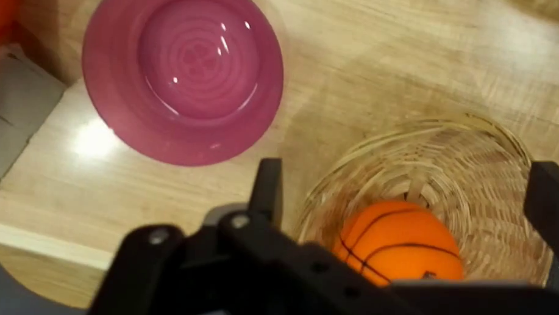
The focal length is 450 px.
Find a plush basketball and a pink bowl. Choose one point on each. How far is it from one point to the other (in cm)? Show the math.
Plush basketball: pixel (397, 244), depth ≈ 28.1 cm
Pink bowl: pixel (183, 53), depth ≈ 31.3 cm
Difference across the image ≈ 19.1 cm
Depth difference = 31.3 − 28.1 = 3.2 cm
Total distance = √(difference across the image² + depth difference²) = √(19.1² + 3.2²) = 19.4 cm
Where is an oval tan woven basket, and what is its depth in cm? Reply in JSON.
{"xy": [448, 165], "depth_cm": 32.8}
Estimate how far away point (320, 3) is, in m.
0.31
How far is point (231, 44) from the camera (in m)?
0.31
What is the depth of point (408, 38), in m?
0.31
